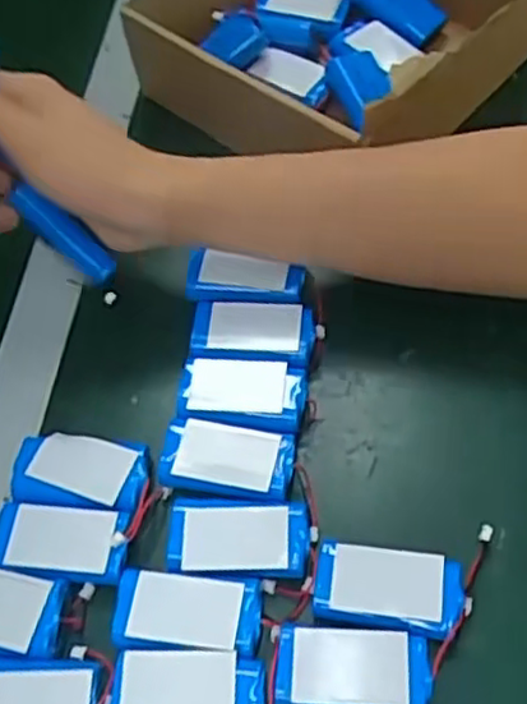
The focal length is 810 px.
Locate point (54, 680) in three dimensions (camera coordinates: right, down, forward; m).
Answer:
(-0.094, 0.147, 0.363)

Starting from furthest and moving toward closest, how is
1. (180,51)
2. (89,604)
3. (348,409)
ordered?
(180,51), (348,409), (89,604)

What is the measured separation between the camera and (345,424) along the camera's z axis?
437mm

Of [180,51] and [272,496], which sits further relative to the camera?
[180,51]

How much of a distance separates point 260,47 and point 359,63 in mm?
67

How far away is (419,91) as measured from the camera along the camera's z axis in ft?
1.458

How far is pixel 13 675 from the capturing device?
0.366 m

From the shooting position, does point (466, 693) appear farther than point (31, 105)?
No

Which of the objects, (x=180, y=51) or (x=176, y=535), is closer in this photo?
(x=176, y=535)

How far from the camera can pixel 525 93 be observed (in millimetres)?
590

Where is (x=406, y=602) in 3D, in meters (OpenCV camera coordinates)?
(0.065, 0.114, 0.365)

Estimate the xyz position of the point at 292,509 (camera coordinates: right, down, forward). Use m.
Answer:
(0.015, 0.078, 0.399)

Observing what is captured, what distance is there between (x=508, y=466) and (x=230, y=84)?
0.918ft

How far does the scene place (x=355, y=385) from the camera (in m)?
0.451

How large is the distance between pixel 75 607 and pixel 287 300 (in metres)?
0.200

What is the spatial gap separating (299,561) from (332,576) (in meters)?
0.017

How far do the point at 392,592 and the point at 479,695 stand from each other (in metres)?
0.058

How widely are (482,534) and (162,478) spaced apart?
16.3cm

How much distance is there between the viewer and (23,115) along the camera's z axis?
0.408 meters

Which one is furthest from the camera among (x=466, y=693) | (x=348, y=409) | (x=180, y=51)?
(x=180, y=51)

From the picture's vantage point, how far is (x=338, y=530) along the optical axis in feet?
1.297

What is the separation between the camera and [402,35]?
57.8cm

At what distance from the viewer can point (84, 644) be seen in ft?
1.267
